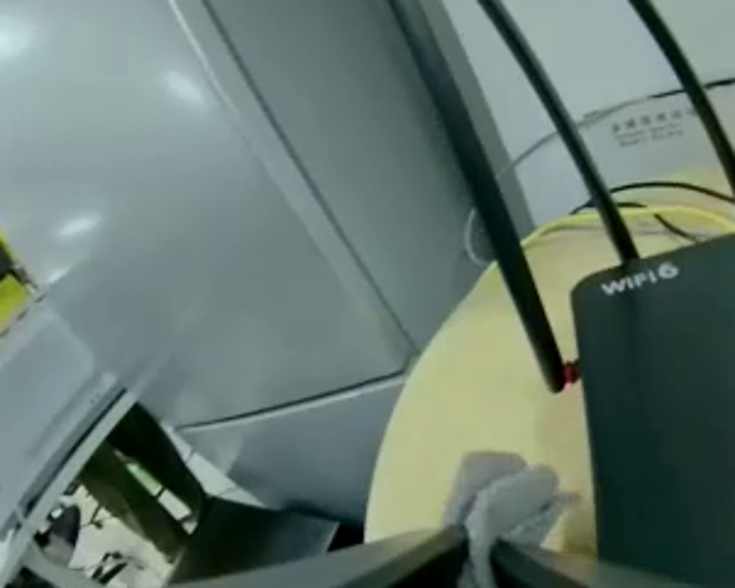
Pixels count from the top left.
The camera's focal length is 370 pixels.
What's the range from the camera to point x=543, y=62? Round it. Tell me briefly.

The distance from the camera to point x=543, y=62 is 39cm.

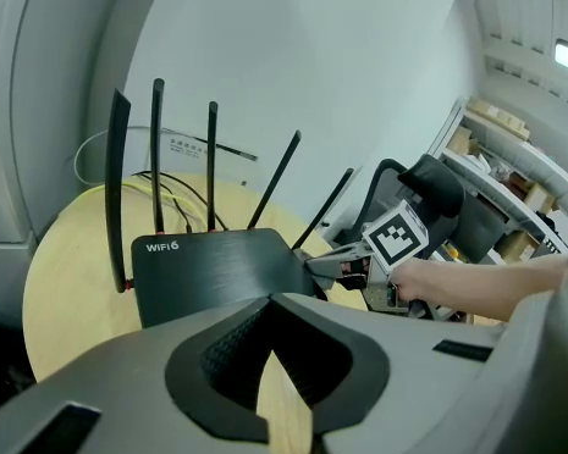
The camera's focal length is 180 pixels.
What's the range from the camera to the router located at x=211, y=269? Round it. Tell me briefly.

The distance from the camera to the router located at x=211, y=269 is 23cm.

